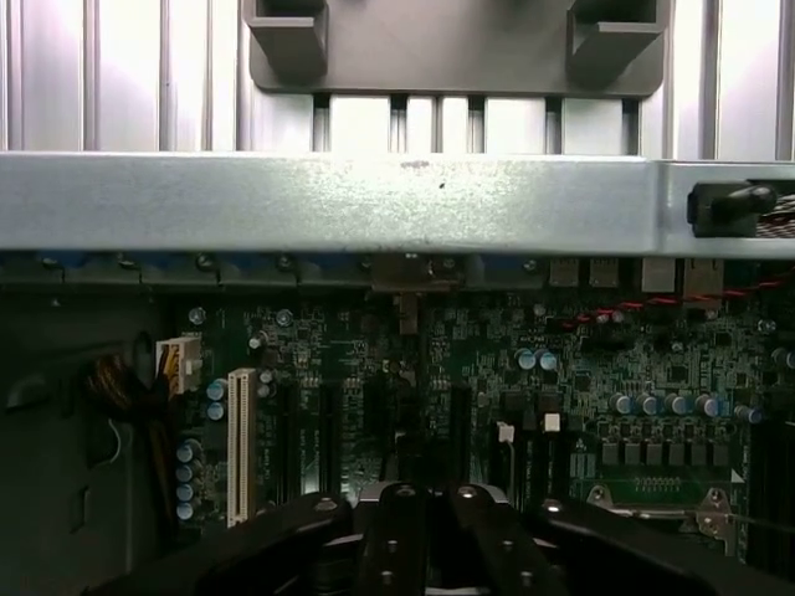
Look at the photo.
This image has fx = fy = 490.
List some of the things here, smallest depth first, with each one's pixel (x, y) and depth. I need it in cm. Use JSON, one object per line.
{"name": "silver metal bar", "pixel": [540, 205], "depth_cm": 8.1}
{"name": "black cable bundle", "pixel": [108, 383], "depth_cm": 16.6}
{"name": "gray plastic bracket", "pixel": [589, 49], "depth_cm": 22.0}
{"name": "red wire", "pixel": [779, 279], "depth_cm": 22.6}
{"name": "green computer motherboard", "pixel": [611, 396], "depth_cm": 23.1}
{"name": "silver metal bar", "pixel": [749, 32], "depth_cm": 24.9}
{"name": "silver metal bar", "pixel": [690, 114], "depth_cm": 24.9}
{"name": "silver metal bar", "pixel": [590, 127], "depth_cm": 25.0}
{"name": "silver metal bar", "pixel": [454, 111], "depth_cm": 25.0}
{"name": "silver metal bar", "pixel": [51, 36], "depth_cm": 25.0}
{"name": "silver metal bar", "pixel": [511, 126], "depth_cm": 25.0}
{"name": "silver metal bar", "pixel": [129, 41], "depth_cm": 25.0}
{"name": "silver metal bar", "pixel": [420, 111], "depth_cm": 25.1}
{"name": "silver metal bar", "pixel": [358, 124], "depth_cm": 25.1}
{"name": "silver metal bar", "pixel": [184, 113], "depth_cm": 25.1}
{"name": "silver metal bar", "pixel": [222, 40], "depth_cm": 25.2}

